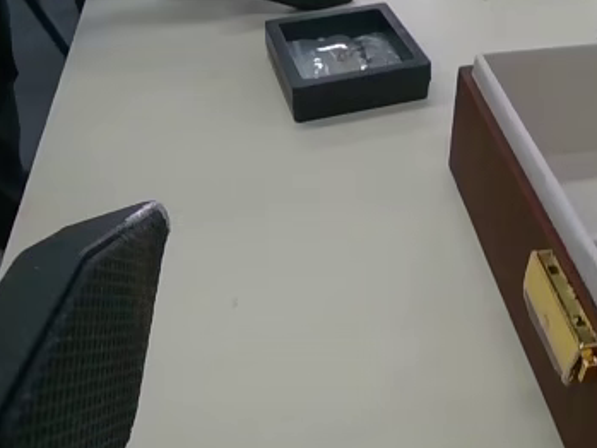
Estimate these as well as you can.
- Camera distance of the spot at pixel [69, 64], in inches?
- The range from the camera to the spot at pixel [69, 64] is 14.4 inches.
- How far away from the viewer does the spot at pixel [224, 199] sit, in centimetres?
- Relative to the camera, the spot at pixel [224, 199] sits at a depth of 28.4 centimetres.
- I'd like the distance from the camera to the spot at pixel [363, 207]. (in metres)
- Looking through the camera, the spot at pixel [363, 207] is about 0.274 metres away.
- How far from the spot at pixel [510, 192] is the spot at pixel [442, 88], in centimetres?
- Measured in 3D, the distance from the spot at pixel [442, 88] to the spot at pixel [510, 192] is 13.1 centimetres.
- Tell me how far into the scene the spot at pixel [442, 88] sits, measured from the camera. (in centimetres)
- The spot at pixel [442, 88] lies at roughly 33.3 centimetres from the camera.
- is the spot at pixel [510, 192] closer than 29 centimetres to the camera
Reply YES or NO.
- YES
